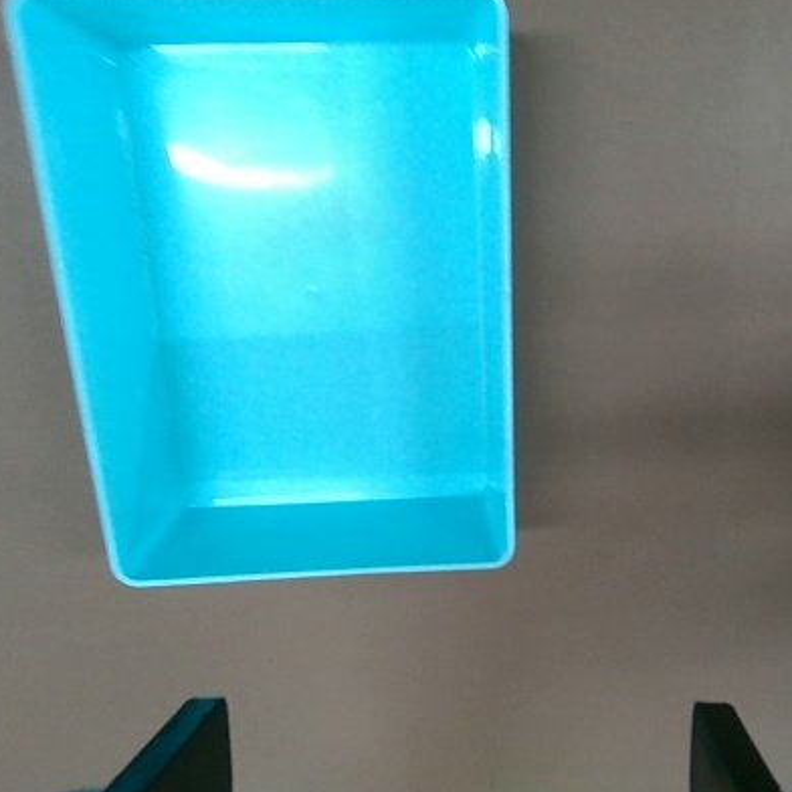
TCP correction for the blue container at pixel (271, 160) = 0.141 metres left, 0.217 metres up
